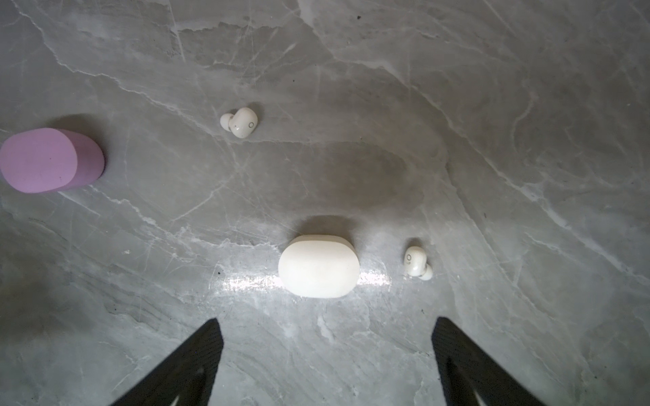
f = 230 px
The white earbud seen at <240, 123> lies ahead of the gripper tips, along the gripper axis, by 0.109m.
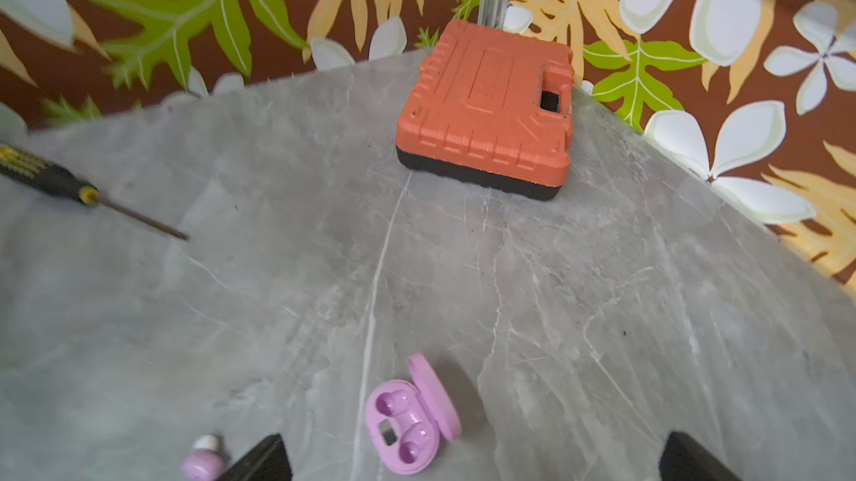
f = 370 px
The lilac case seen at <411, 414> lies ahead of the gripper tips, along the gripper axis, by 0.119m.
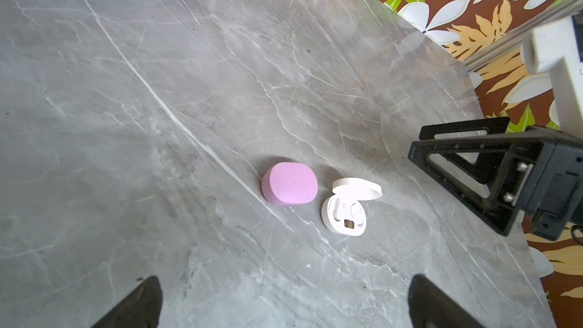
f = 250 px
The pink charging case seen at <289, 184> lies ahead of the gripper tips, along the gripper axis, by 0.145m.
